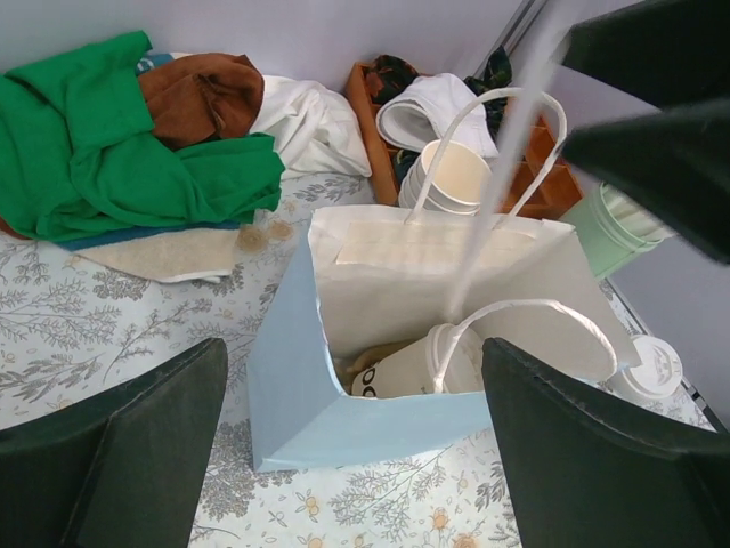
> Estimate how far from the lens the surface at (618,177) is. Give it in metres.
0.182
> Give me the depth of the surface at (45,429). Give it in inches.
3.1
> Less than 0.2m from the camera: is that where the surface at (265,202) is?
No
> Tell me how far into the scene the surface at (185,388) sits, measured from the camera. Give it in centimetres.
11.2
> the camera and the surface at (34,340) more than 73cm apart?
No
